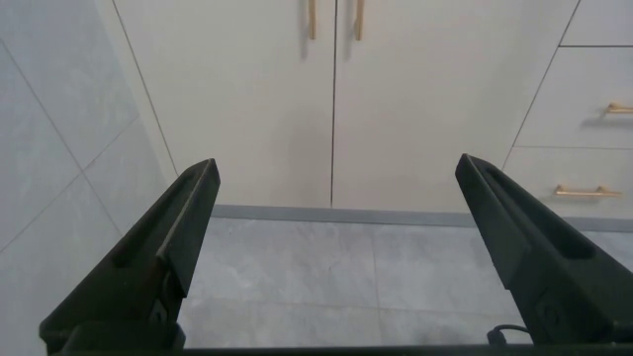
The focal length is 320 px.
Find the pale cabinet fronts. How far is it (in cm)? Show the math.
Position in the image: (425, 99)
Opposite edges: (335, 103), (528, 106)
Apparent size = √((528 - 335)² + (106 - 103)²) = 193 px
True size ≈ 40.8 cm
Depth = focal length × true size / apparent size = 320 × 40.8 / 193 = 67.6 cm
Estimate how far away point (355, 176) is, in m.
0.830
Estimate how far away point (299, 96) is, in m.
0.687
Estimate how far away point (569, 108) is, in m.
0.663
